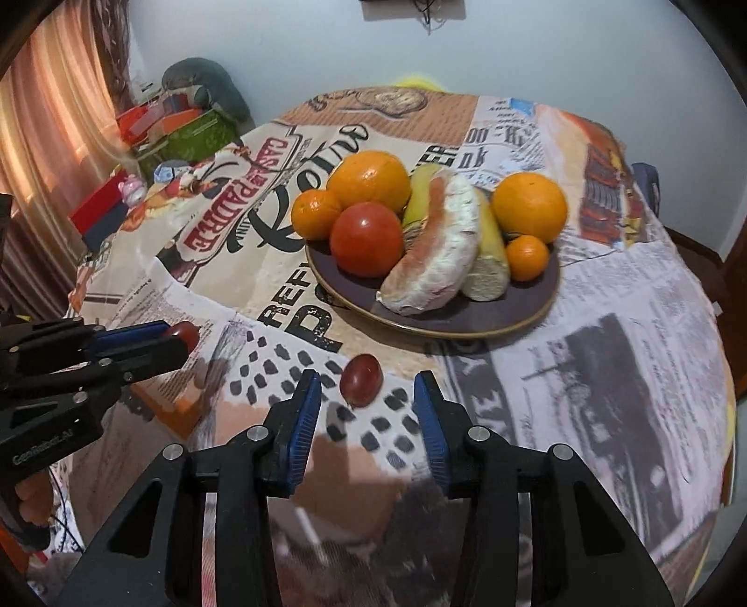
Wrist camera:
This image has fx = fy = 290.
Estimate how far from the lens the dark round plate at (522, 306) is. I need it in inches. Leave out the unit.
6.2
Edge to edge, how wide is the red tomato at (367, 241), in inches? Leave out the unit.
1.8
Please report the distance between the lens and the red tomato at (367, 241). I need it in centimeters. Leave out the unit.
16.6
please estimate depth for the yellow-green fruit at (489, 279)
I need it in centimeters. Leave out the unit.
16.3
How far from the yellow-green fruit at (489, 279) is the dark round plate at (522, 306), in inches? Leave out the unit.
1.1
